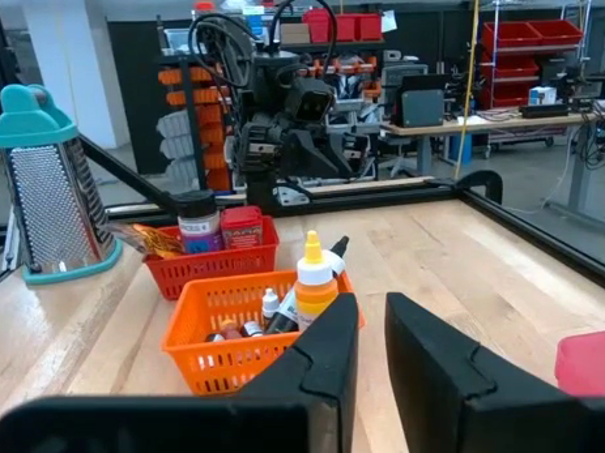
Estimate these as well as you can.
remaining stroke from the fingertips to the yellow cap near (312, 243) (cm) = 21
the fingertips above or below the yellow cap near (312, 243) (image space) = below
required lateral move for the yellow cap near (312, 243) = left
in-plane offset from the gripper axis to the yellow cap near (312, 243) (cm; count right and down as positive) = -2, 6
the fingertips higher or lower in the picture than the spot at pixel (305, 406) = higher
